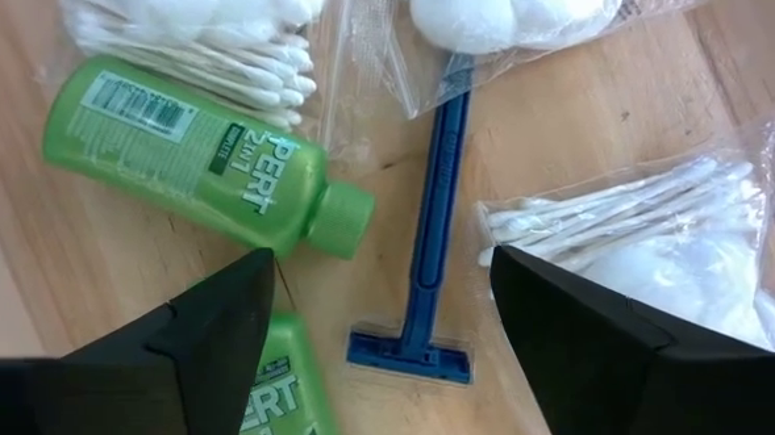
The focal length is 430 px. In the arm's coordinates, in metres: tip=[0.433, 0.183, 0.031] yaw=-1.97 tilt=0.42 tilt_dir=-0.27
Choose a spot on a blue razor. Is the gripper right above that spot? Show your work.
Blue razor: pixel (426, 266)
Spot straight below the gripper: (389, 261)
Offset right in the image ~ 0.011 m
Offset up in the image ~ -0.001 m
Image right, in the arm's axes = (cos(yaw), sin(yaw)) = (cos(-1.97), sin(-1.97)) = (-0.389, -0.921)
Image up, in the arm's axes = (-sin(yaw), cos(yaw)) = (0.921, -0.389)
Move = offset right * image right + offset up * image up = 0.011 * (-0.389, -0.921) + (-0.001) * (0.921, -0.389) = (-0.005, -0.010) m
Goal = tip + move = (0.433, 0.183) + (-0.005, -0.010) = (0.428, 0.173) m
Length of the move = sqrt((-0.005)**2 + (-0.010)**2) = 0.011 m
Lined up (within 0.02 m)? 0.011 < 0.02, so yes
